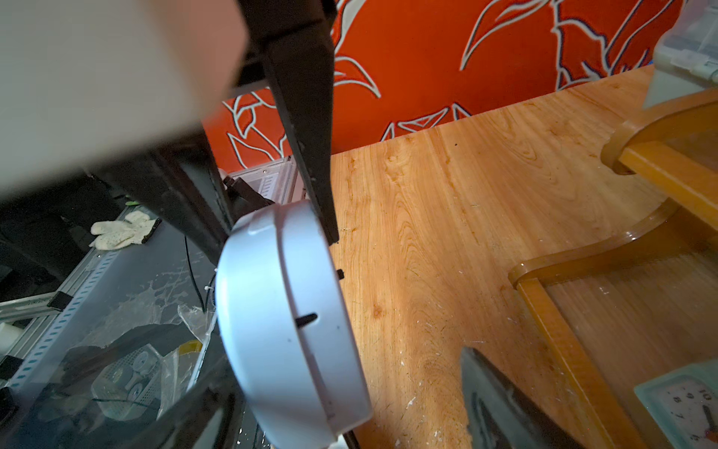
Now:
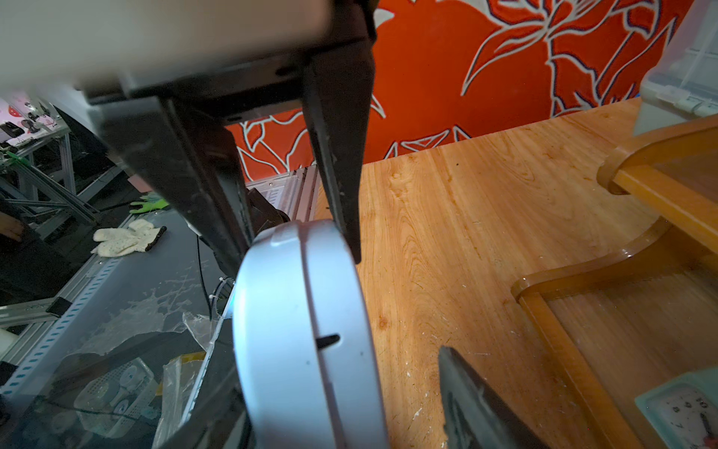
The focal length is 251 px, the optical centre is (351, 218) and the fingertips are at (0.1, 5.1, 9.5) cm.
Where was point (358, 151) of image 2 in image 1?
[325, 138]
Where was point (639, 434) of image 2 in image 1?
[637, 423]
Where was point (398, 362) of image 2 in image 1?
[392, 351]
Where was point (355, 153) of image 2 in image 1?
[321, 140]
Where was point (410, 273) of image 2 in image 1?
[405, 260]
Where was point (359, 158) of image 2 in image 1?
[326, 144]
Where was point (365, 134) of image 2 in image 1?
[331, 120]
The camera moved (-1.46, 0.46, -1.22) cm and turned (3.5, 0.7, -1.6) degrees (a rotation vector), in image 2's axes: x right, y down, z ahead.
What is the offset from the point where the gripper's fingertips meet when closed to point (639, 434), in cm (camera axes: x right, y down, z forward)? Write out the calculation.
In image 1: (637, 423)
Lens distortion: small
Without the rotation = (637, 423) rotated by (-3.5, -0.7, 1.6) degrees = (639, 455)
Disparity in y = 455 − 434 = 21 px
Pixels from centre = 455 − 218 = 237 px
Depth = (focal length × move down − pixels from centre × move ahead) / disparity = (251 × 0.46 − 237 × (-1.22)) / 21 = (115.46 − (-289.14)) / 21 = 404.6 / 21 = 19.3 cm
Right of the camera ≈ 22.1 cm
Down from the camera ≈ 15.4 cm
From the fingertips = (right, down, depth) − fingertips = (22.1, 15.4, 19.3) − (0.1, 5.1, 9.5) = (22.0, 10.3, 9.8) cm
Would closing now pinch that exact spot? no
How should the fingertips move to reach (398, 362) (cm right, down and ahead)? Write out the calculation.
In image 1: (392, 351)
Lens distortion: small
Without the rotation = (392, 351) rotated by (-3.5, -0.7, 1.6) degrees = (386, 372)
Disparity in x = 386 − 398 = -12 px
Pixels from centre = 386 − 351 = 35 px
Depth = (focal length × move right − pixels from centre × move ahead) / disparity = (251 × (-1.46) − 35 × (-1.22)) / (-12) = (-366.46 − (-42.7)) / (-12) = -323.76 / (-12) = 27.0 cm
Right of the camera ≈ 5.0 cm
Down from the camera ≈ 14.4 cm
From the fingertips = (right, down, depth) − fingertips = (5.0, 14.4, 27.0) − (0.1, 5.1, 9.5) = (4.9, 9.3, 17.5) cm
Would closing now pinch that exact spot? no
